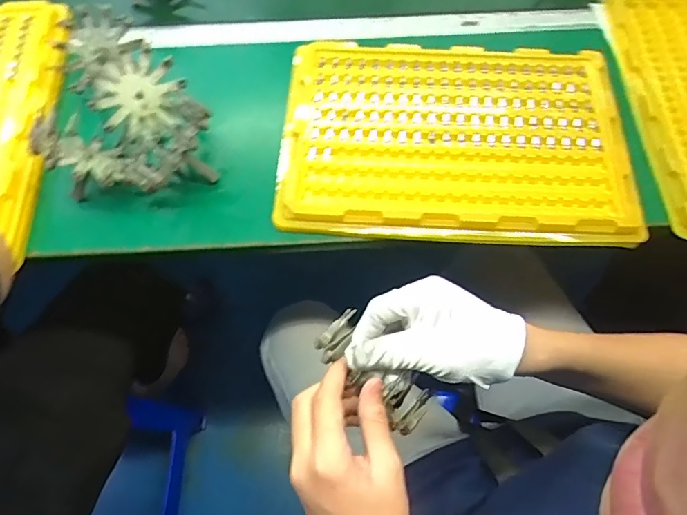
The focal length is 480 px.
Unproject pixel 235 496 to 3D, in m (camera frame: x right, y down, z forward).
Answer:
(-0.251, 0.553, 1.116)

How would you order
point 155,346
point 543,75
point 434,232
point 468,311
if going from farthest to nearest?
point 155,346 > point 543,75 > point 434,232 > point 468,311

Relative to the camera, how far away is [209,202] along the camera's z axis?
538 millimetres

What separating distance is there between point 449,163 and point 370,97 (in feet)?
0.409

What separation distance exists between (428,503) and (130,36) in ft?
2.224

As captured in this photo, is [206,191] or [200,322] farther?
[200,322]

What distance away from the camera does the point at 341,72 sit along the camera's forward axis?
58.3 cm

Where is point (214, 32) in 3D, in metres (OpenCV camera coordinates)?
(-0.178, -0.310, 0.664)

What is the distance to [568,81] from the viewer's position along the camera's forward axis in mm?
558

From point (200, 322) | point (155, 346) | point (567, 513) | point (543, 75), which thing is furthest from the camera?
point (200, 322)

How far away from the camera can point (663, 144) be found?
52.1 cm

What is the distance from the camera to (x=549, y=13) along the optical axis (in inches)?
24.07

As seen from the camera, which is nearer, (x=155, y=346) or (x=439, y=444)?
(x=439, y=444)

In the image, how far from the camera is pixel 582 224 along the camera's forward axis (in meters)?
0.475

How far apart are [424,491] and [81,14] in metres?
0.646

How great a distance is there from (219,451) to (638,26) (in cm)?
113.9

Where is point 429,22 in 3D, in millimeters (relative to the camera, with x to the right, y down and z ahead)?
(114, -311, 637)

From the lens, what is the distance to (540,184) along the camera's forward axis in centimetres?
50.6

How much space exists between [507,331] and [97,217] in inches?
17.29

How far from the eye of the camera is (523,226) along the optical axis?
48.4 centimetres

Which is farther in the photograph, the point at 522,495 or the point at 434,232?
the point at 434,232

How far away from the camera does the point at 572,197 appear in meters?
0.496

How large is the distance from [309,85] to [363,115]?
8.2 cm
